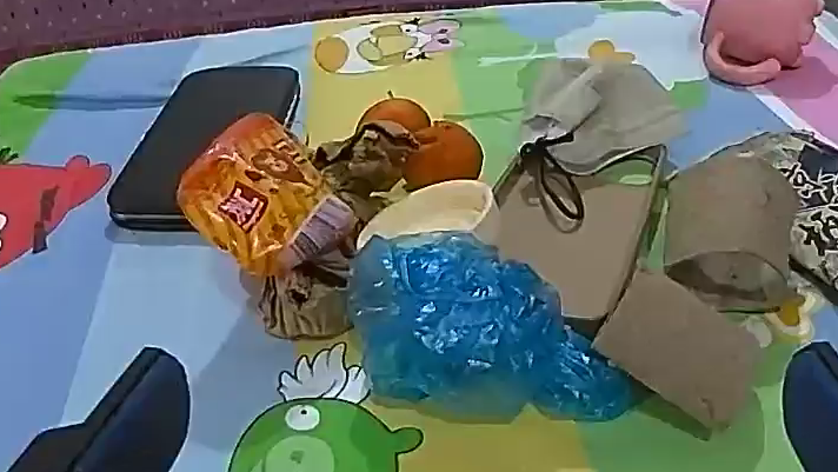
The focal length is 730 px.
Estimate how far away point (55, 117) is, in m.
0.437
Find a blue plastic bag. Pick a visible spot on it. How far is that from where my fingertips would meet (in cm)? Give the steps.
Where the fingertips would meet: pixel (479, 341), depth ~ 13.1 cm
Blue plastic bag: pixel (458, 328), depth ~ 22.2 cm
Ahead = object depth - fingertip depth = 22.2 - 13.1 = 9.1 cm
Right of the fingertips ~ -0.7 cm
Down from the fingertips ~ 2.0 cm
Total distance = sqrt(ahead**2 + right**2 + down**2) = sqrt(9.1**2 + (-0.7)**2 + 2.0**2) = 9.3 cm
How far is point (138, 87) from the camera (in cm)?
46.3
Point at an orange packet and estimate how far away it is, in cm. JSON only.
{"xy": [255, 195], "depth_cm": 26.1}
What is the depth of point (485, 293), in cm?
22.7
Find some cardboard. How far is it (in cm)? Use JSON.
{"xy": [667, 339], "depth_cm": 22.7}
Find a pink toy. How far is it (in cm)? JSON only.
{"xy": [759, 20], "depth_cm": 46.2}
